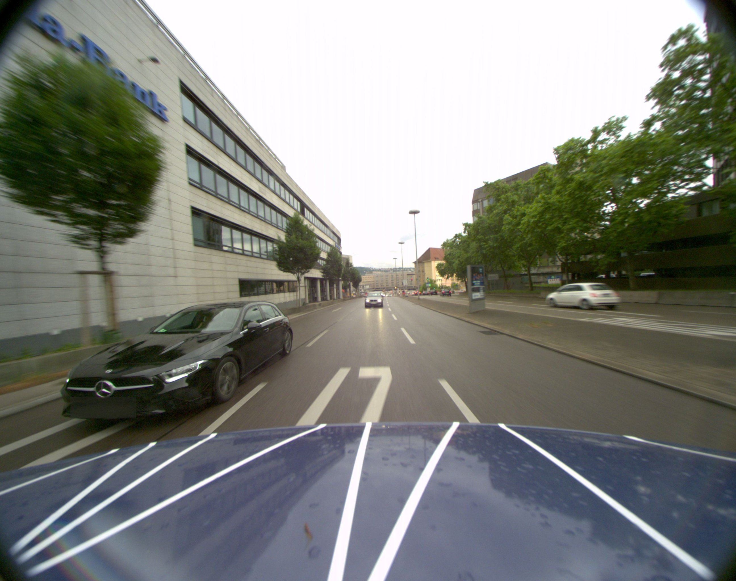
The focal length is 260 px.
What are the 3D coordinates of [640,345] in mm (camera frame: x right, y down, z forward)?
(6194, 1199, 5916)

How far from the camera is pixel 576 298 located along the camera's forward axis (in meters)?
14.4

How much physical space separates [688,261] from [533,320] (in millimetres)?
25584

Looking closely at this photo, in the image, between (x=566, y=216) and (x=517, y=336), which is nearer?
(x=517, y=336)

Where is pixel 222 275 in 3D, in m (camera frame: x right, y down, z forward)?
(-10.21, -1.22, 17.92)

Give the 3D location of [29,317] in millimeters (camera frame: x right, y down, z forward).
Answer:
(-10774, 755, 8195)

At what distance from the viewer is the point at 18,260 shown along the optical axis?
26.3 feet

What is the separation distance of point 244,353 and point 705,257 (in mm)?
35477

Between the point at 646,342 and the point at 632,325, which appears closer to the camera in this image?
the point at 646,342

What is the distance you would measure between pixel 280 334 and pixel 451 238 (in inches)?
2691

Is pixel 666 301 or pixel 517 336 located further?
pixel 666 301

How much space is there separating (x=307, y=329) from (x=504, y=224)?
1347 inches

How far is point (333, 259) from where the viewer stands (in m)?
36.0

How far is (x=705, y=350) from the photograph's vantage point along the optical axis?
5.20 meters

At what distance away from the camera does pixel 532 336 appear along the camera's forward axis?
793 centimetres

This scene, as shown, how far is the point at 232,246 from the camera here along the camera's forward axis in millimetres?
22879

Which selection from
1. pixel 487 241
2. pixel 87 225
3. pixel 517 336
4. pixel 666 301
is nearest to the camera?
pixel 87 225

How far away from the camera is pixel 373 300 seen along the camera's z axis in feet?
82.1

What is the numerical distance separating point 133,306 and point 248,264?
10289 mm

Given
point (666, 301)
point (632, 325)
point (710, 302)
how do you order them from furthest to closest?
point (666, 301) → point (710, 302) → point (632, 325)

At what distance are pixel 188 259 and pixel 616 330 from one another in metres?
19.3

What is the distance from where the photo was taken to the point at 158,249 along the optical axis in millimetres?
13010

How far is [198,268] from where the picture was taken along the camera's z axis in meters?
15.7
